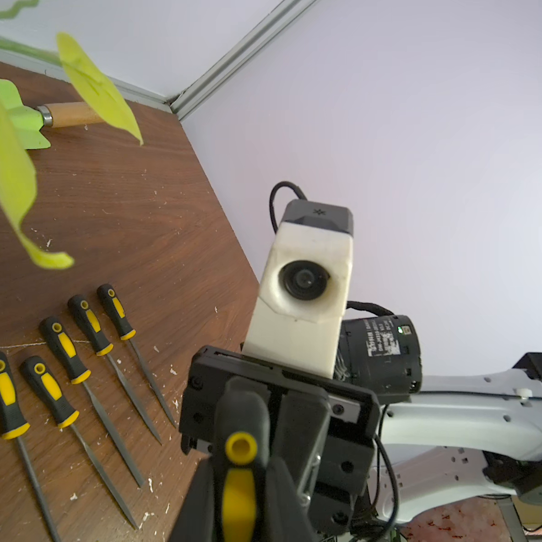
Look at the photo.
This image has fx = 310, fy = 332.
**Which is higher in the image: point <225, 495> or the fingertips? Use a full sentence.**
The fingertips are higher in the image.

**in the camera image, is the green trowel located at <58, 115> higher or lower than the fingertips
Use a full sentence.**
In the camera image, the green trowel located at <58, 115> appears higher than the fingertips.

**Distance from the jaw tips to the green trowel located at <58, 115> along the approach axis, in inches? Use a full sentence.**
Counting only the direction the gripper points, the green trowel located at <58, 115> is ahead of the jaw tips by 13.3 in.

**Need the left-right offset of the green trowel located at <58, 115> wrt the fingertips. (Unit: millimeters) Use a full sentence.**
The off-center distance of the green trowel located at <58, 115> from the gripper centerline is 199 mm left.

